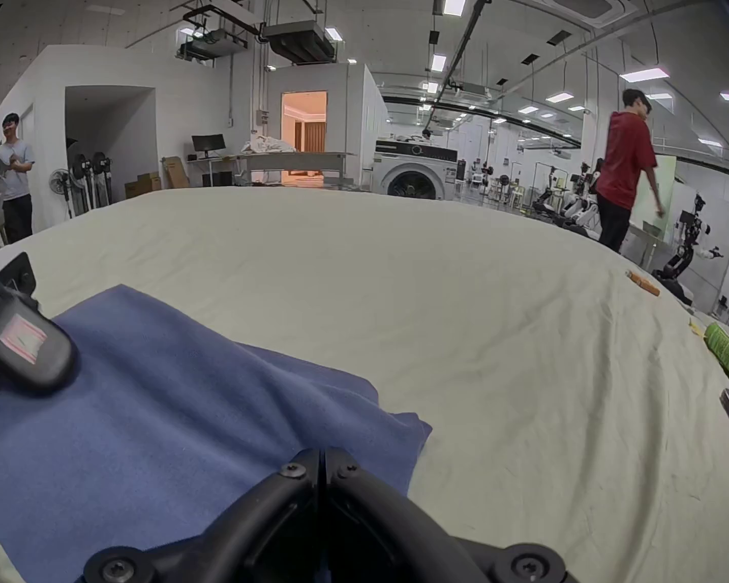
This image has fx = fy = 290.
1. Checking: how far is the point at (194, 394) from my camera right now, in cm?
10.7 cm
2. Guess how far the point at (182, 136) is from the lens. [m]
4.544 m
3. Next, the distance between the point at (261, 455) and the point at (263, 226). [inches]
16.6 in
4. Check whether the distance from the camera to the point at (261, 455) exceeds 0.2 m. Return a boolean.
false
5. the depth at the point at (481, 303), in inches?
10.7 in
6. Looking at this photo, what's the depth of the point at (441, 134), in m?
7.148 m
